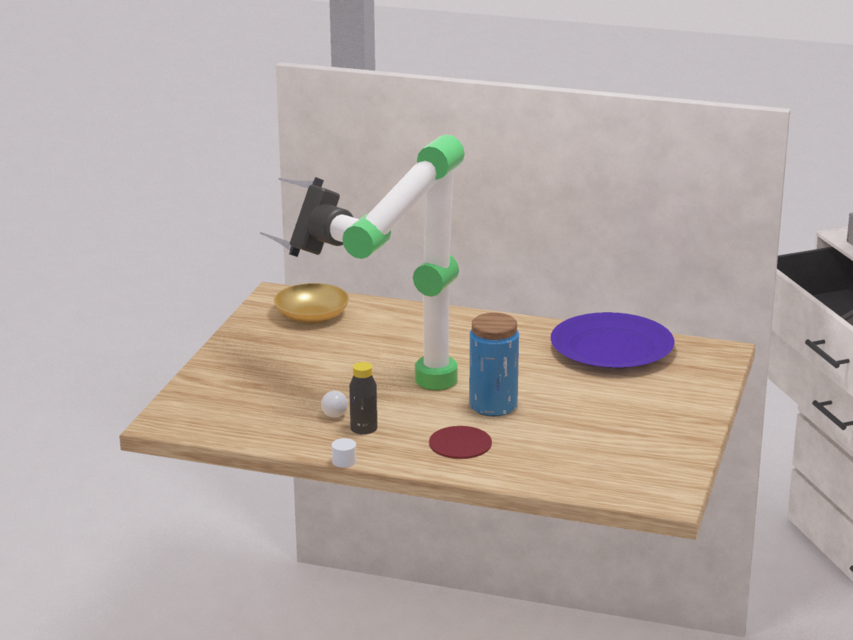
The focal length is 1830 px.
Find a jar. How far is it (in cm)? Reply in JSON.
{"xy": [493, 364], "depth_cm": 289.2}
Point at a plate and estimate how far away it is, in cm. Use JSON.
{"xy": [612, 339], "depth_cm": 317.7}
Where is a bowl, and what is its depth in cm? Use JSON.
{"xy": [311, 302], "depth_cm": 331.3}
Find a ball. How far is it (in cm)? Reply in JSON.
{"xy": [334, 404], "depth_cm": 291.3}
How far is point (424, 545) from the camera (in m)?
3.733
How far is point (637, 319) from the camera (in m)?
3.214
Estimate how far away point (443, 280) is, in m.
2.929
